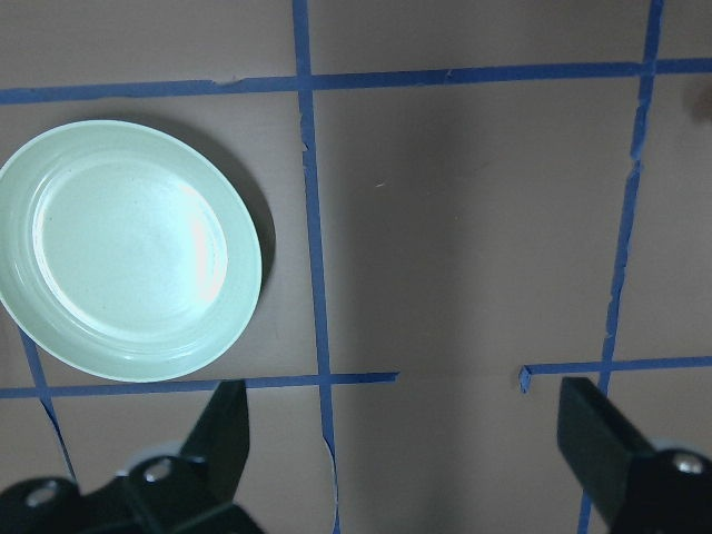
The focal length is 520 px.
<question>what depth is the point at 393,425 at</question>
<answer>about 18.0 inches</answer>
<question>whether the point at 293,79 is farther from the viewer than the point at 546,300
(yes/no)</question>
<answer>no</answer>
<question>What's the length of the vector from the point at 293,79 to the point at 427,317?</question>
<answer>about 8.2 inches</answer>
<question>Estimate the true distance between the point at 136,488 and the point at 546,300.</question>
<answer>about 14.8 inches</answer>
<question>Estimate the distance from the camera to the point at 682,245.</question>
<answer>about 16.0 inches</answer>
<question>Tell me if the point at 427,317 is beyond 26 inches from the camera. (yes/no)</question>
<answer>no</answer>
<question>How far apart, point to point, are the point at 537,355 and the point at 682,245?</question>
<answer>about 5.6 inches</answer>
